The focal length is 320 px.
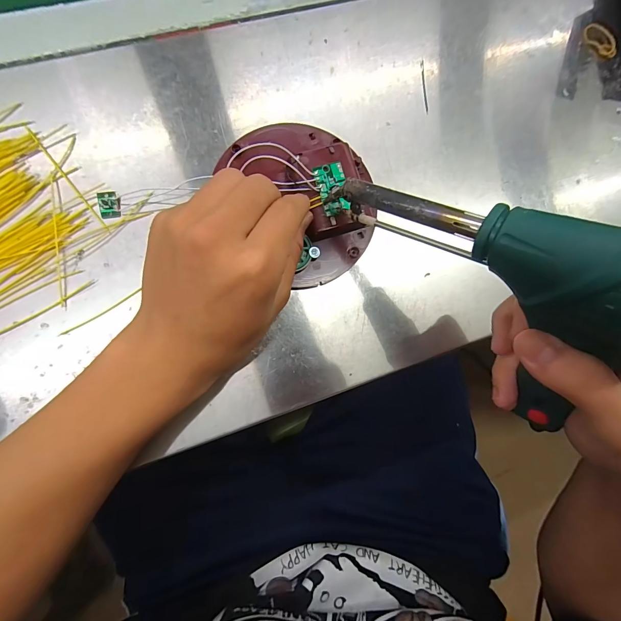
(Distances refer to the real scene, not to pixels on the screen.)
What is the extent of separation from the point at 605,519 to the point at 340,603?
0.704ft

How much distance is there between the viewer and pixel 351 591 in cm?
28.0

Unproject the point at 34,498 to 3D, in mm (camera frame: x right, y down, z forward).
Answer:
(-135, 91, 155)

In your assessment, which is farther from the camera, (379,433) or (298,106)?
(379,433)

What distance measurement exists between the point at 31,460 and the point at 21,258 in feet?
0.432

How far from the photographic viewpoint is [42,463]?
15.9 cm

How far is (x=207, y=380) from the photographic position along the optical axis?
184 mm

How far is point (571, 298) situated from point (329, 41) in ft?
0.870

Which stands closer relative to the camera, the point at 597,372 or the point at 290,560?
the point at 597,372

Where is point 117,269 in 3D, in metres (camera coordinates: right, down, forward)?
(-0.134, -0.028, 0.220)

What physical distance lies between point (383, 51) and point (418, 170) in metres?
0.105

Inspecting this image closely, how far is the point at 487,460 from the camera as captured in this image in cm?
56.6

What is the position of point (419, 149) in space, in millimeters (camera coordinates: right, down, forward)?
(88, -130, 257)

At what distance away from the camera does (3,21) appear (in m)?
0.221

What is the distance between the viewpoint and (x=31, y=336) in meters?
0.207

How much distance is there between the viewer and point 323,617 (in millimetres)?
249

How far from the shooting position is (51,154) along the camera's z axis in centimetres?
22.1

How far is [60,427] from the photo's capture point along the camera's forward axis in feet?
0.541

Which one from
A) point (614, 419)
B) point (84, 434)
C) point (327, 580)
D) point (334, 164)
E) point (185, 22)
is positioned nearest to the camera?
point (614, 419)

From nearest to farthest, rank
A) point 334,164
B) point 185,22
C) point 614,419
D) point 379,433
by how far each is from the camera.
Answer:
1. point 614,419
2. point 334,164
3. point 185,22
4. point 379,433

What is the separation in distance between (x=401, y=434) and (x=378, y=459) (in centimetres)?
3.5

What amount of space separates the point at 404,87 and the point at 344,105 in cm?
5.5

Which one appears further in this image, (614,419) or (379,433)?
(379,433)
